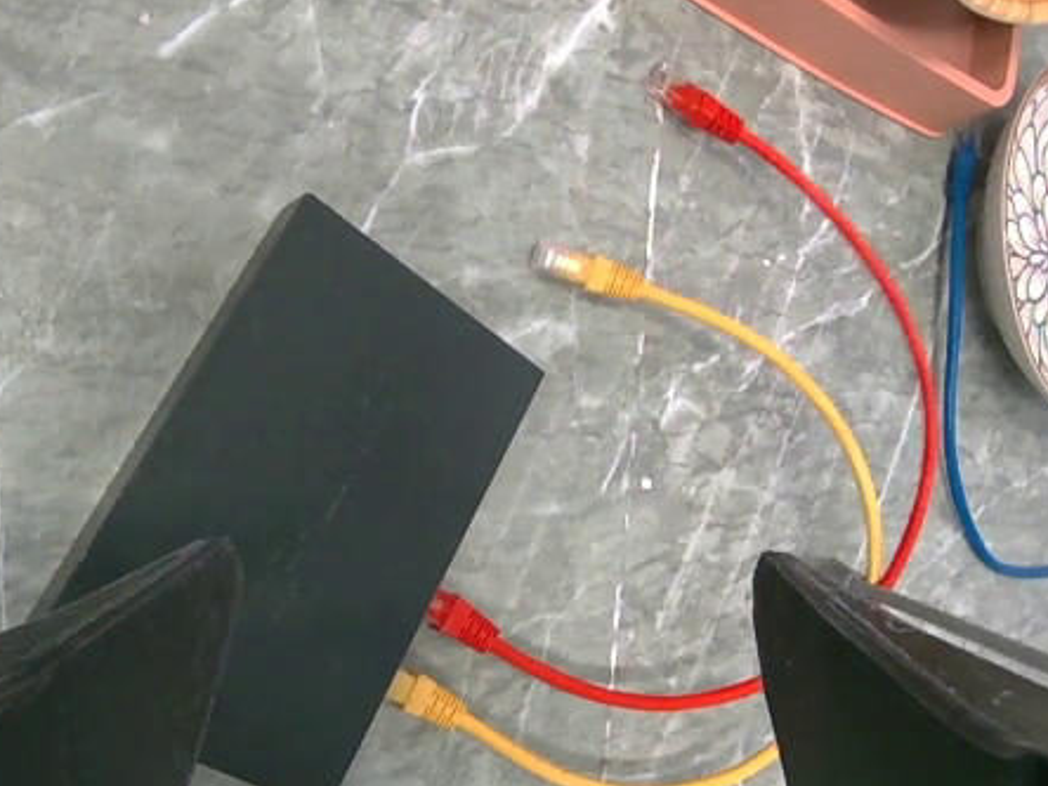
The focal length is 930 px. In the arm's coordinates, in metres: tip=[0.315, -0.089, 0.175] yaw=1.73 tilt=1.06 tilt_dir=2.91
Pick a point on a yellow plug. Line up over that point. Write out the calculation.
Yellow plug: pixel (595, 272)
Spot straight below the gripper: (213, 533)
Error right in the picture ≈ 0.136 m
Error up in the picture ≈ 0.099 m
Picture right, in the arm's axes = (cos(yaw), sin(yaw)) = (cos(1.73), sin(1.73)) = (-0.159, 0.987)
Picture up, in the arm's axes = (-sin(yaw), cos(yaw)) = (-0.987, -0.159)
Move = error right × picture right + error up × picture up = 0.136 × (-0.159, 0.987) + 0.099 × (-0.987, -0.159) = (-0.119, 0.118) m
Goal = tip + move = (0.315, -0.089) + (-0.119, 0.118) = (0.196, 0.029) m
Distance to move = √((-0.119)² + 0.118²) = 0.168 m
Already lined up (within 0.02 m)? 0.168 ≥ 0.02, so no
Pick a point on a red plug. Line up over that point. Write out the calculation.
Red plug: pixel (685, 100)
Spot straight below the gripper: (213, 533)
Error right in the picture ≈ 0.180 m
Error up in the picture ≈ 0.177 m
Picture right, in the arm's axes = (cos(yaw), sin(yaw)) = (cos(1.73), sin(1.73)) = (-0.159, 0.987)
Picture up, in the arm's axes = (-sin(yaw), cos(yaw)) = (-0.987, -0.159)
Move = error right × picture right + error up × picture up = 0.180 × (-0.159, 0.987) + 0.177 × (-0.987, -0.159) = (-0.203, 0.150) m
Goal = tip + move = (0.315, -0.089) + (-0.203, 0.150) = (0.112, 0.061) m
Distance to move = √((-0.203)² + 0.150²) = 0.252 m
Already lined up (within 0.02 m)? 0.252 ≥ 0.02, so no
